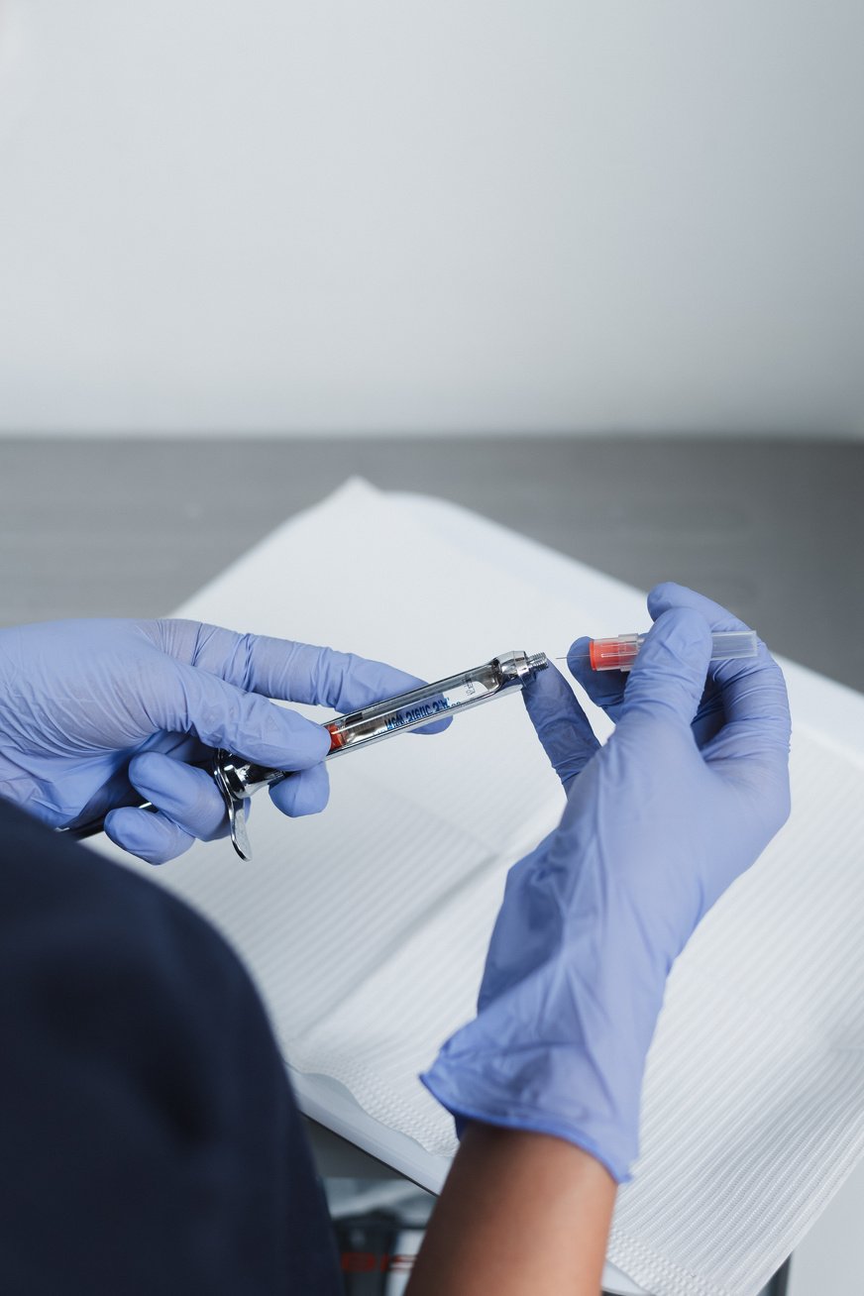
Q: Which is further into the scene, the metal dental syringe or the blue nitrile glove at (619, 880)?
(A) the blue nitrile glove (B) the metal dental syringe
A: (B) the metal dental syringe
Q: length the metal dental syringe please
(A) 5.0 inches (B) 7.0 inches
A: (B) 7.0 inches
